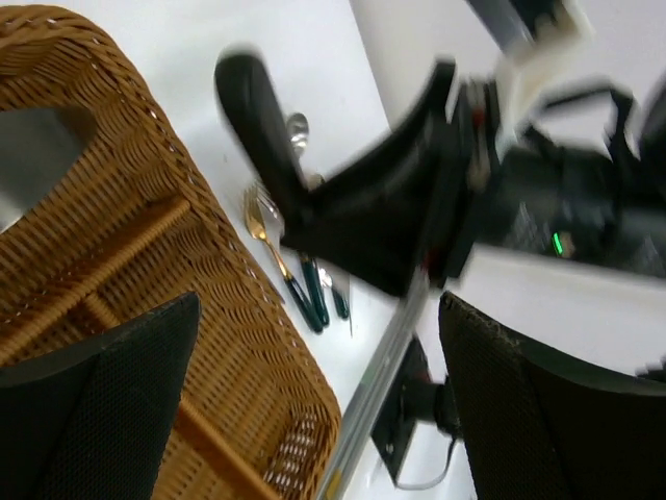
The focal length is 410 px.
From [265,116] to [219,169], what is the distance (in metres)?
0.22

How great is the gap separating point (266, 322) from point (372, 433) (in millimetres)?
307

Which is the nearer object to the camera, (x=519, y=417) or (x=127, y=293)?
(x=519, y=417)

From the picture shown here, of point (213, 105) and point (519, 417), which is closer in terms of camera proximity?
point (519, 417)

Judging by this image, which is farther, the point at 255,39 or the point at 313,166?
the point at 313,166

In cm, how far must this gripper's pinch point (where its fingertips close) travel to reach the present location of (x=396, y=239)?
7.1

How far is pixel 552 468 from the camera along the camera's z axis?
0.241 ft

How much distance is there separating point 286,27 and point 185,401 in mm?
406

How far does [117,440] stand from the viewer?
9.6cm

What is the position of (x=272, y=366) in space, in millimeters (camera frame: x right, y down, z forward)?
(-57, 105, 382)

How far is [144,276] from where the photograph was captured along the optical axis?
0.30m

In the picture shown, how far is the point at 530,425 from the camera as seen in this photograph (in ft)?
0.27

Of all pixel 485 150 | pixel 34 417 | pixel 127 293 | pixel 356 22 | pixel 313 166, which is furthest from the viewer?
pixel 356 22

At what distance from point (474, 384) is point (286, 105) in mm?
406

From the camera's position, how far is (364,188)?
24.0 centimetres

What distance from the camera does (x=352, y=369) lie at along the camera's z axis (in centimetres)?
53.7

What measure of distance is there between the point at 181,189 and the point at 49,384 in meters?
0.21

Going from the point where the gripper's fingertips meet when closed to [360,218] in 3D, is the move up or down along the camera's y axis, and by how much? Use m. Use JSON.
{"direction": "up", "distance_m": 0.034}

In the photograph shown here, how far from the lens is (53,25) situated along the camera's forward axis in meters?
0.21

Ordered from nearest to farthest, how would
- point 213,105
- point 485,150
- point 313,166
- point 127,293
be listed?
point 485,150
point 127,293
point 213,105
point 313,166

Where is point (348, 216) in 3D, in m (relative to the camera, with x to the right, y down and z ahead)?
(0.007, -0.019, 0.204)

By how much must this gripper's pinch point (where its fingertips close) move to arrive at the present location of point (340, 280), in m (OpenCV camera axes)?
(0.016, 0.018, 0.372)

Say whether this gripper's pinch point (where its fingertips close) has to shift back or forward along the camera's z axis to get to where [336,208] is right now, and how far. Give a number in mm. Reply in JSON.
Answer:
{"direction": "forward", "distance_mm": 104}

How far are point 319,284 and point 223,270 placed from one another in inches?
7.05

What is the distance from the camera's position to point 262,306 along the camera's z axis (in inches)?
12.87

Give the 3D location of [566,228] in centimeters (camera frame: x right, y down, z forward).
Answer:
(10.4, -1.1, 18.0)

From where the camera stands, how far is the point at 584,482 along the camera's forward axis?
67mm
